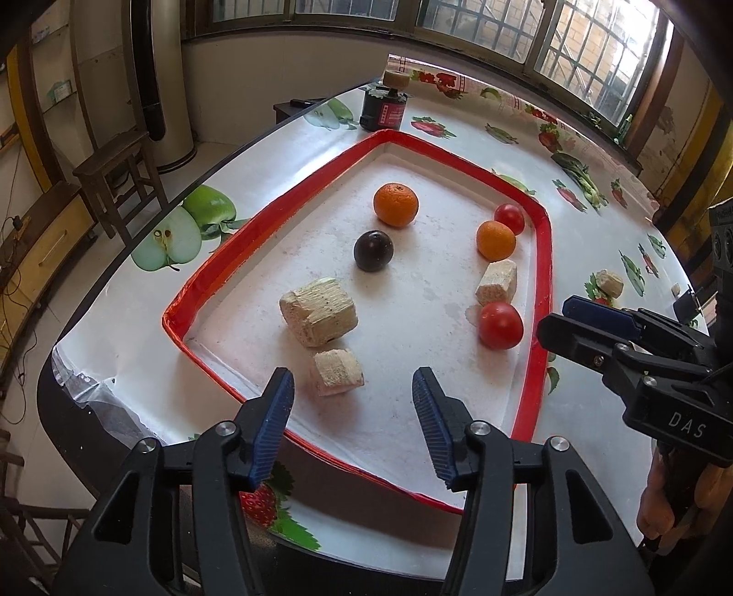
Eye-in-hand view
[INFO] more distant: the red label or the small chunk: red label
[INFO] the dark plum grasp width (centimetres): 2.7
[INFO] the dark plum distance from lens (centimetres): 18.0
